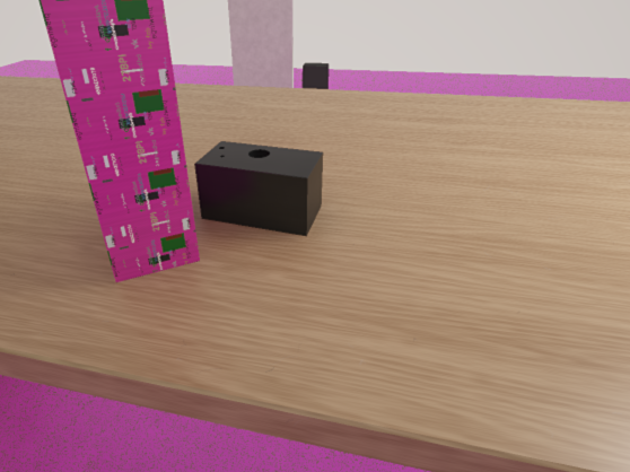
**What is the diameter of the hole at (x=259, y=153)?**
2 cm

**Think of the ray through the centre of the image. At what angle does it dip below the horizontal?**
34°

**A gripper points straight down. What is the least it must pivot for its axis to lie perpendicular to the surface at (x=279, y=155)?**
0°

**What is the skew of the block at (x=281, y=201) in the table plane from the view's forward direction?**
77°

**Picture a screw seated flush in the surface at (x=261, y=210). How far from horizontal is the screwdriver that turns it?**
0°

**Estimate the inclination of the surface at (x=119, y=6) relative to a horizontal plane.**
90°

